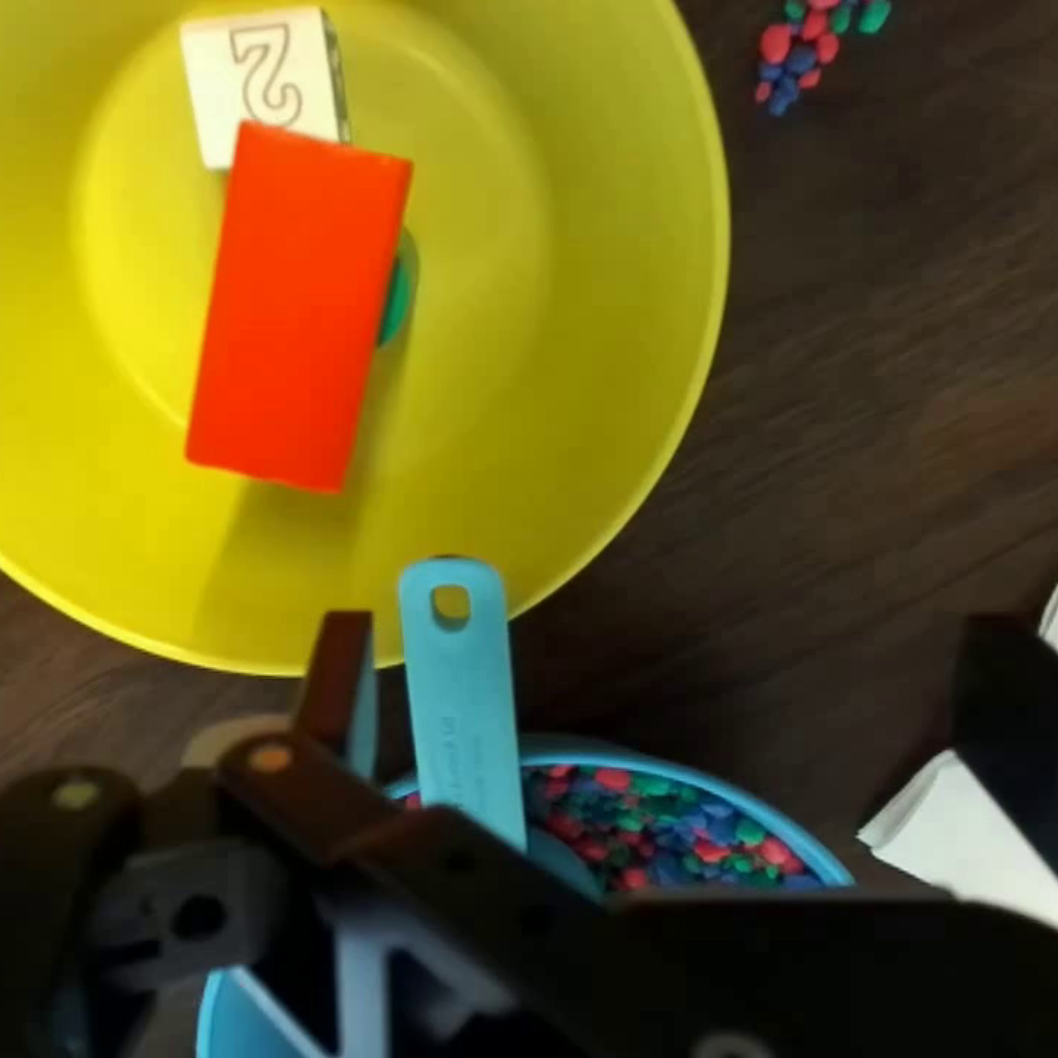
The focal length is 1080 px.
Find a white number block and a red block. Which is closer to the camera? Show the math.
White number block: pixel (263, 80), depth ~ 22.8 cm
Red block: pixel (300, 310), depth ~ 18.4 cm
Depths: 18.4 < 22.8
Answer: red block
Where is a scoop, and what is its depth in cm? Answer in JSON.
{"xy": [466, 706], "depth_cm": 22.7}
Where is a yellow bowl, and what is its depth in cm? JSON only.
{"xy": [598, 324], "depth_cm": 25.0}
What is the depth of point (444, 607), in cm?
22.5
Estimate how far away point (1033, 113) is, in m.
0.265
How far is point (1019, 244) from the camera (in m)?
0.274
